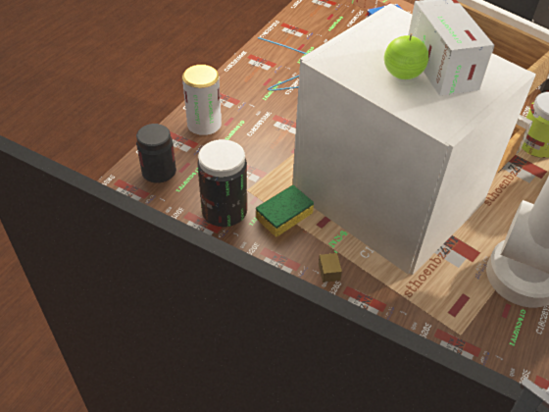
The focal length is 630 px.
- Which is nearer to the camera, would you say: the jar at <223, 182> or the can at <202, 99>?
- The jar.
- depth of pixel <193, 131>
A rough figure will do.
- Roughly 1.21 m.
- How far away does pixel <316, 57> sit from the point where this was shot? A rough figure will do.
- Roughly 0.92 m.
